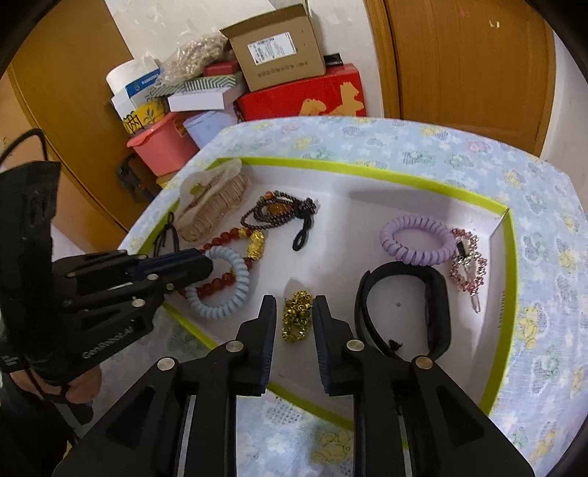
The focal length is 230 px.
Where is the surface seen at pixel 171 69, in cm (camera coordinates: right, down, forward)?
(-36.3, -53.0, 44.6)

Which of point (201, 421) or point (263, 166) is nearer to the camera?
point (201, 421)

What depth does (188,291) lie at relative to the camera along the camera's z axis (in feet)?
0.504

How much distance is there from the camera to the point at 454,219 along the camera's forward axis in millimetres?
131

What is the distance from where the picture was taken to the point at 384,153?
0.207 meters

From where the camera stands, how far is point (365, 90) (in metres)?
0.660

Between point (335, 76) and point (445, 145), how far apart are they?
506 millimetres

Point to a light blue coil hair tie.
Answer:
[224,286]

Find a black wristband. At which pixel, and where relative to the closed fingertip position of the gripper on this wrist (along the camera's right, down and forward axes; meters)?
(408, 312), offset (0.068, 0.003, -0.012)

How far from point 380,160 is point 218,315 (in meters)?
0.199

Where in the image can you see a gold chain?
(296, 321)

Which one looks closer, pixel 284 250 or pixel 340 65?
pixel 284 250

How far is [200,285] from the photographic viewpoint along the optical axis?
171 millimetres

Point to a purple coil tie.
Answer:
[417, 240]

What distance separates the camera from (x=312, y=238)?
16.9 cm

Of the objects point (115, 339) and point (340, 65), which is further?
point (340, 65)

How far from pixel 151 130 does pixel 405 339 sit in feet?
2.749

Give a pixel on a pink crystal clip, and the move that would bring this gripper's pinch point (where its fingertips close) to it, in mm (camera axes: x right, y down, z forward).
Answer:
(469, 265), offset (111, -24, -18)

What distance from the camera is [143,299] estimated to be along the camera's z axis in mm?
107

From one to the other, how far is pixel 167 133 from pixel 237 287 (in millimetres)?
745

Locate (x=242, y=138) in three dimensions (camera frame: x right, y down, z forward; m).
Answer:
(-0.078, -0.168, 0.319)

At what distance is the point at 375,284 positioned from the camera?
13.4 cm

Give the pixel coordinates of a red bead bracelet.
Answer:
[220,239]
